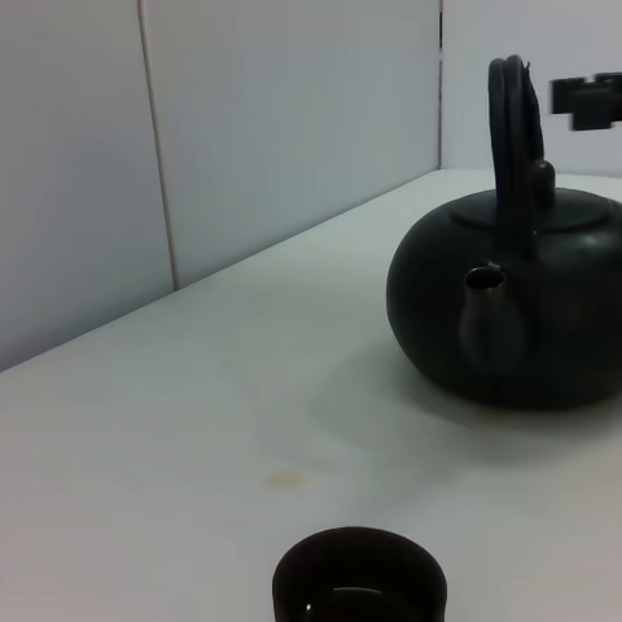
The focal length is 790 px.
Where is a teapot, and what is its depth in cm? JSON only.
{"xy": [533, 290], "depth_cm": 33.7}
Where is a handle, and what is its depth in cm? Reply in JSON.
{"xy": [513, 103], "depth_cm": 34.4}
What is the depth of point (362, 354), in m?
0.445
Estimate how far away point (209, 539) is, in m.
0.305
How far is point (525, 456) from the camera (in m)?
0.339
